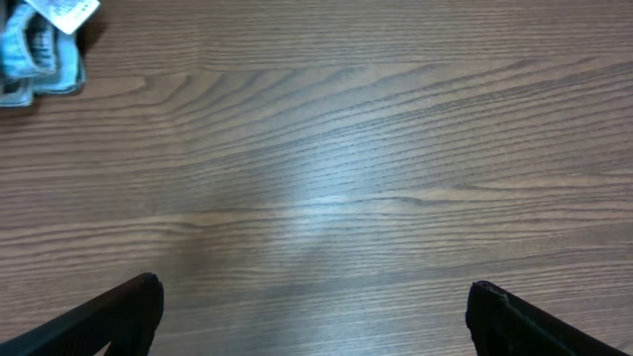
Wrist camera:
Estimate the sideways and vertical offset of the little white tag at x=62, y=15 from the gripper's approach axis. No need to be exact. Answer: left by 19 centimetres, up by 8 centimetres
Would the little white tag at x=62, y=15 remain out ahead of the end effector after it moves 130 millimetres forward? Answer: yes
